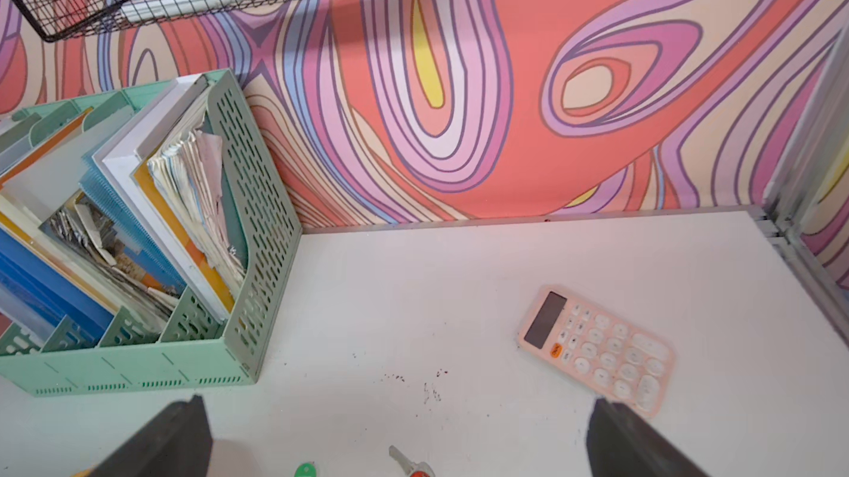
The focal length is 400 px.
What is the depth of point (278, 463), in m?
0.424
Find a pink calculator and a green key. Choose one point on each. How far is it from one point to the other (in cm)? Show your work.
Pink calculator: pixel (596, 346), depth ≈ 43.6 cm
Green key: pixel (306, 473), depth ≈ 40.9 cm
Difference in the image plane ≈ 32.9 cm
Depth difference = 43.6 − 40.9 = 2.7 cm
Total distance = √(difference in the image plane² + depth difference²) = √(32.9² + 2.7²) = 33.0 cm
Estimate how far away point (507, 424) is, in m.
0.410
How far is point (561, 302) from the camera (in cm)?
47.8
